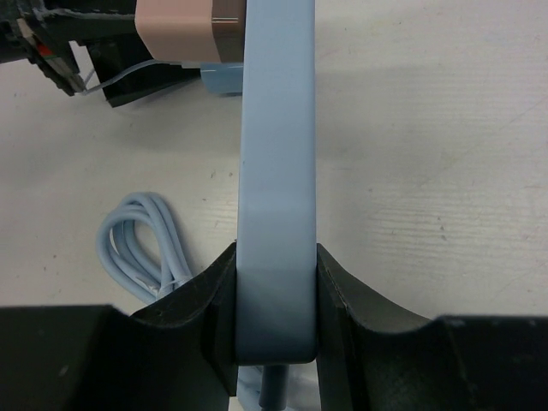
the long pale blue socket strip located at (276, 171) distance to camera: 11.6 cm.
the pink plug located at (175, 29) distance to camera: 13.2 cm.
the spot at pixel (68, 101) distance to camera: 32.7 cm.
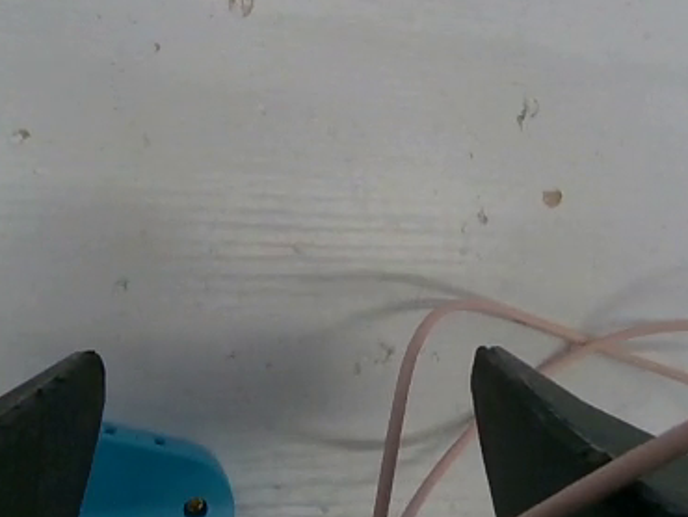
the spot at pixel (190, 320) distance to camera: 19.1 cm.
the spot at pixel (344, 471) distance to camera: 20.2 cm.
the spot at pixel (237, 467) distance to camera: 19.4 cm.
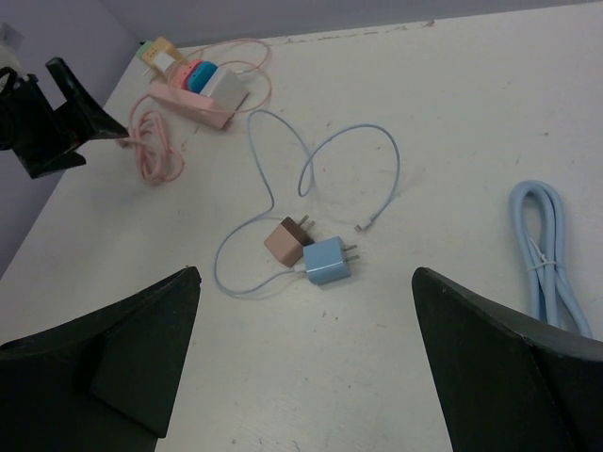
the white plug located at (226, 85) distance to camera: 56.4 cm.
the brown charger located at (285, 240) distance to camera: 42.4 cm.
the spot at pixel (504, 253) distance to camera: 35.1 cm.
